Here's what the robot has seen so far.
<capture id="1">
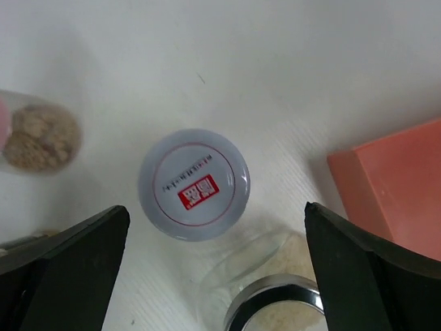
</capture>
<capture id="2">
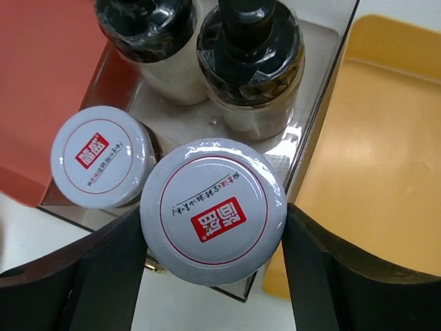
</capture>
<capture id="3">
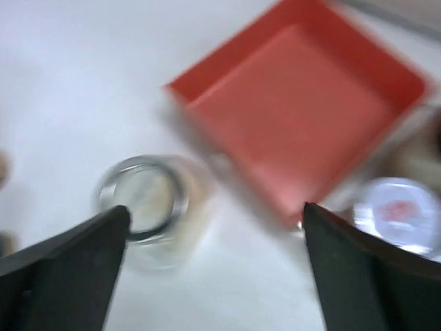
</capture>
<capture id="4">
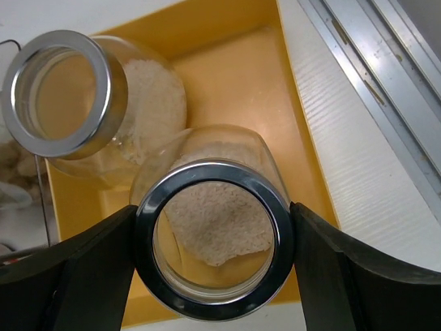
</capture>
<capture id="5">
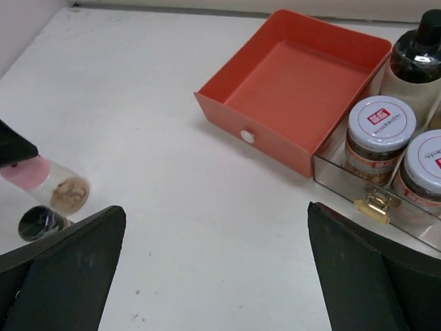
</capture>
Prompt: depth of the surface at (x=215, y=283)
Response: roughly 14.6 in

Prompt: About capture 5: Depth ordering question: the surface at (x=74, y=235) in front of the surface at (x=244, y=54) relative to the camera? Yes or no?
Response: yes

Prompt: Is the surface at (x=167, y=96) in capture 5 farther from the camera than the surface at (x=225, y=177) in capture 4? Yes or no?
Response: yes

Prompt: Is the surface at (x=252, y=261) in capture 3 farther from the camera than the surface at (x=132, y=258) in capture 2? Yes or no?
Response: yes

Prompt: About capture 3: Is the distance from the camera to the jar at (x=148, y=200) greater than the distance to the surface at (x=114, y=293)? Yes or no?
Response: no

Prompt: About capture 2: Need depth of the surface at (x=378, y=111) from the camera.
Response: roughly 10.2 in

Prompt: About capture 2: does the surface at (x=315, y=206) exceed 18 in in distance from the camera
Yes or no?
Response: no

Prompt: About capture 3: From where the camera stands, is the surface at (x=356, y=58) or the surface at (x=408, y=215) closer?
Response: the surface at (x=408, y=215)

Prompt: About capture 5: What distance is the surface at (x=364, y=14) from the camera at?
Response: roughly 20.5 in

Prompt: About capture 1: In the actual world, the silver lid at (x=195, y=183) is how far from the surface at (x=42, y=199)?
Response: roughly 6.7 in

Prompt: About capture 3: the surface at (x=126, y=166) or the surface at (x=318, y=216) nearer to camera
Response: the surface at (x=318, y=216)

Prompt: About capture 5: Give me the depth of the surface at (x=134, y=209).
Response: roughly 17.6 in

